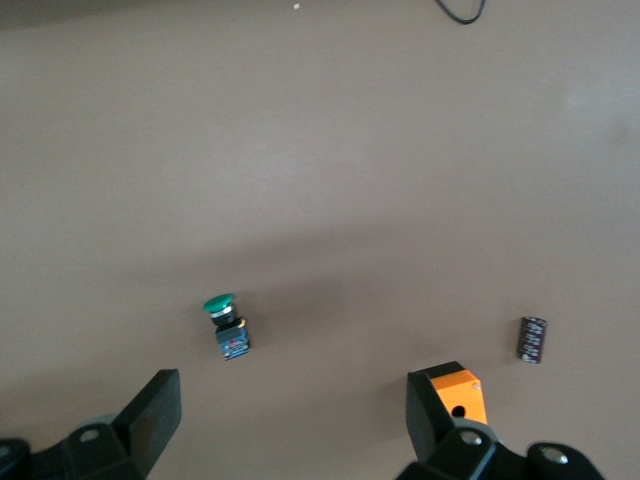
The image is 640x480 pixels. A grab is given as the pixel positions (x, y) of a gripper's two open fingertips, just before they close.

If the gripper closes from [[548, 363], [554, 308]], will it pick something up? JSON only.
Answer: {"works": false, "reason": "misses"}

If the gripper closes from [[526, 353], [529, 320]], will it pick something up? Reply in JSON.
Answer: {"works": false, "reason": "too_narrow"}

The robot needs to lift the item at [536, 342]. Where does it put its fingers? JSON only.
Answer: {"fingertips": [[526, 364], [529, 309]]}

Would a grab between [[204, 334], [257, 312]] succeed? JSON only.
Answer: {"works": true}

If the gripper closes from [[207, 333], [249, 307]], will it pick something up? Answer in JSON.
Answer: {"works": true}

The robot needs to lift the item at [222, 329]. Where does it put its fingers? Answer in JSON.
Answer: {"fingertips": [[209, 331], [252, 315]]}

